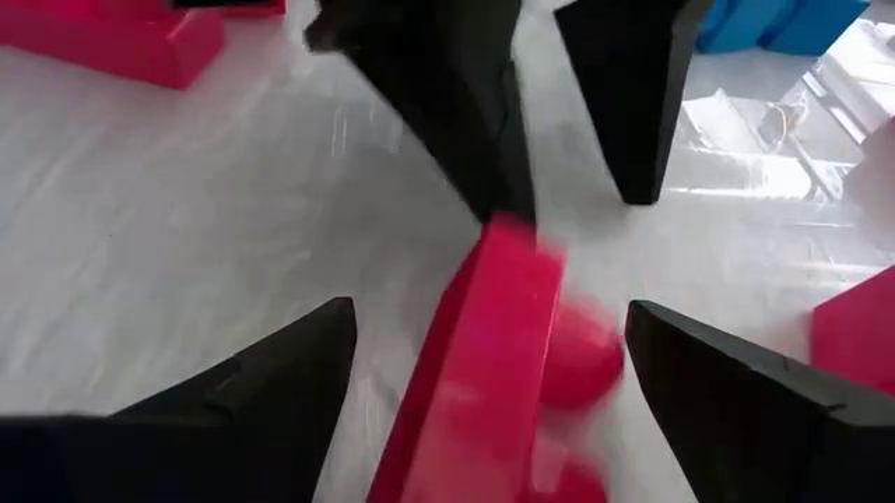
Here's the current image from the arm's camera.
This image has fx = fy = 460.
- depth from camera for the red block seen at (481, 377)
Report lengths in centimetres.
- 7.6 centimetres.
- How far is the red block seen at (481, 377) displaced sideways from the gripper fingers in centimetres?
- Left 0.5 centimetres.
